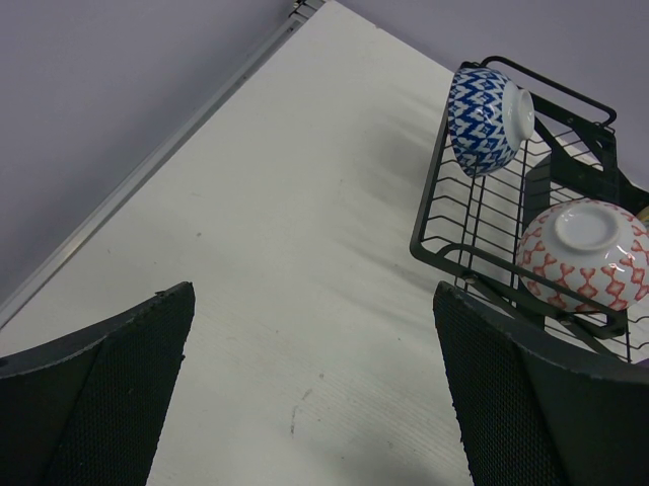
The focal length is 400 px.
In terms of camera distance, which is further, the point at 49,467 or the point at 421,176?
the point at 421,176

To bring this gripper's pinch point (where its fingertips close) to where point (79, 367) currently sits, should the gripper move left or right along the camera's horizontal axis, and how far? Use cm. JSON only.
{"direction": "left", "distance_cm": 4.5}

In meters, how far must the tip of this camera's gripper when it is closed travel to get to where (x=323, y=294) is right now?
0.281

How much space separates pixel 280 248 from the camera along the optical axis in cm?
43.7

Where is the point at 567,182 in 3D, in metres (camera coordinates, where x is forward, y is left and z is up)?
(0.539, -0.325, 0.088)

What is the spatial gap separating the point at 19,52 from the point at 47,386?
0.317 metres

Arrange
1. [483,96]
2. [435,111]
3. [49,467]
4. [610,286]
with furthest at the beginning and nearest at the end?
[435,111] > [483,96] > [610,286] > [49,467]

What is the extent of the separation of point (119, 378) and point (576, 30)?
663 millimetres

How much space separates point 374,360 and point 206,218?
23.6 cm

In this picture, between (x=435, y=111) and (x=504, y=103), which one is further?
(x=435, y=111)

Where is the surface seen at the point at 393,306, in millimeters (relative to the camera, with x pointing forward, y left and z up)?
(441, -70, -67)

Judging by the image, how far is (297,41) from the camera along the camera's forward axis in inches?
22.87

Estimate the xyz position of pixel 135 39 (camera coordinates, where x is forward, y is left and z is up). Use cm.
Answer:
(38.2, 19.1, 20.2)

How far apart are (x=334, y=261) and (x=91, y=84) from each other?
0.293 m

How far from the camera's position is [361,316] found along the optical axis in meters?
0.427

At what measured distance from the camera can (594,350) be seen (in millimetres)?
363

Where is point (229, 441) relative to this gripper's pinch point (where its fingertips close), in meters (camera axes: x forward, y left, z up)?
(0.200, 0.082, -0.149)

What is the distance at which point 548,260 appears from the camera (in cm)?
35.1

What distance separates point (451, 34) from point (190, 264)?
0.517 meters

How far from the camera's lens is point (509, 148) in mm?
386

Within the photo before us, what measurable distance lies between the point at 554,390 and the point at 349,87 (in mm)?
556

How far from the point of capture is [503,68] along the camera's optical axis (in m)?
0.446

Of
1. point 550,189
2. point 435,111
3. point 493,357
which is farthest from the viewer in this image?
point 435,111

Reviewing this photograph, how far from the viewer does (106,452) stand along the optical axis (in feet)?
0.306

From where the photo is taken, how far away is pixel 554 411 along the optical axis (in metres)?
0.070

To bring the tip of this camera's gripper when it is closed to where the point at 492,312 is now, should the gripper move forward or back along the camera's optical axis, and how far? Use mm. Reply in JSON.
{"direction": "back", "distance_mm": 36}

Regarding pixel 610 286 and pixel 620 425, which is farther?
pixel 610 286
